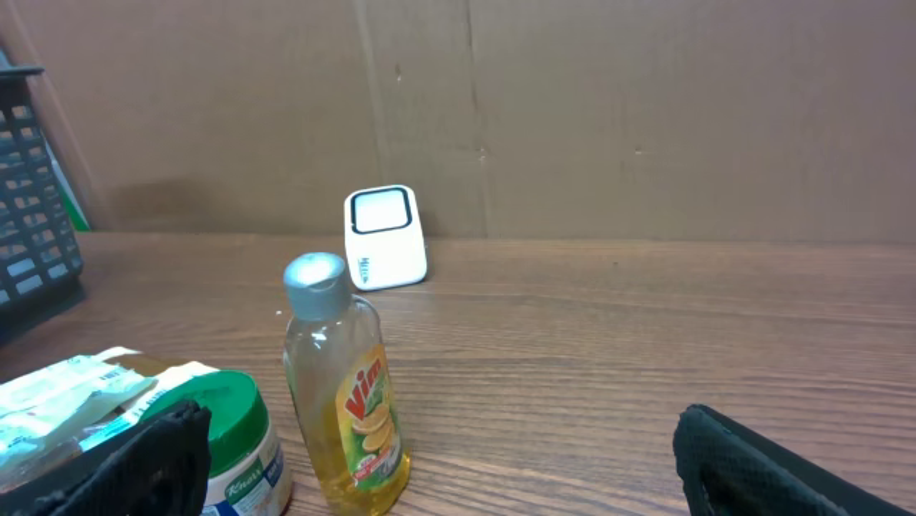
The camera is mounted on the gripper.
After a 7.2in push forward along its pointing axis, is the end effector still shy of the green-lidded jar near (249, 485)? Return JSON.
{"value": false}
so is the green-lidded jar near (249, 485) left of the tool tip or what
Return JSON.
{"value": true}
